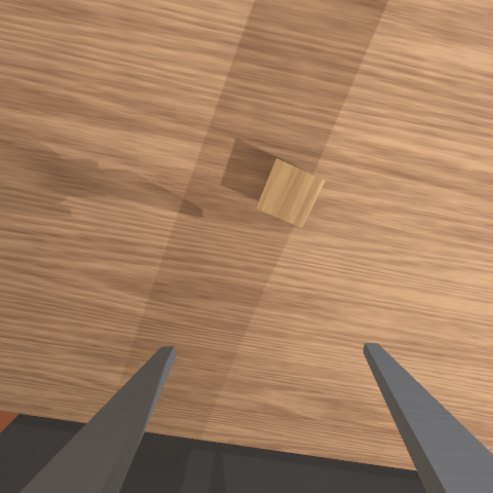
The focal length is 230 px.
**Within 3 cm, is the end effector aimed at the block? Reply YES or NO.**
NO

**tool tip to point <318, 86>, distance please**
20.4 cm

**Which side of the fingers is point <270, 278> on, and how far over?**
0.3 cm right

**Robot, how far forward along the gripper's axis is the block from your fingertips?**
9.5 cm

